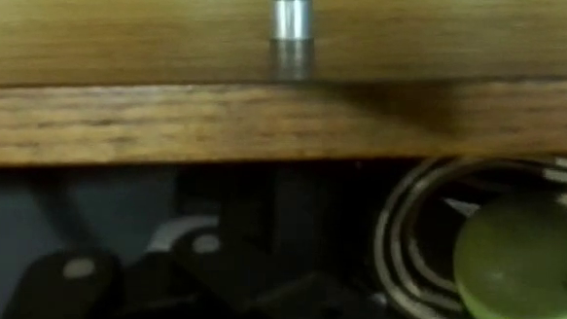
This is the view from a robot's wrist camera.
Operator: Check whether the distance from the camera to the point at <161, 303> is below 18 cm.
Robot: yep
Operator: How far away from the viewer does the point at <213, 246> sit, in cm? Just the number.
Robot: 11.9
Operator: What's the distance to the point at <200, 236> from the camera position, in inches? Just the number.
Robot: 4.7
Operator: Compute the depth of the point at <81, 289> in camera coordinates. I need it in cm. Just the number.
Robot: 10.8
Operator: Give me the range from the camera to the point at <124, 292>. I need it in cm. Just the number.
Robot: 11.6
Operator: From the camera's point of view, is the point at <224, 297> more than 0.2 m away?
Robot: nope
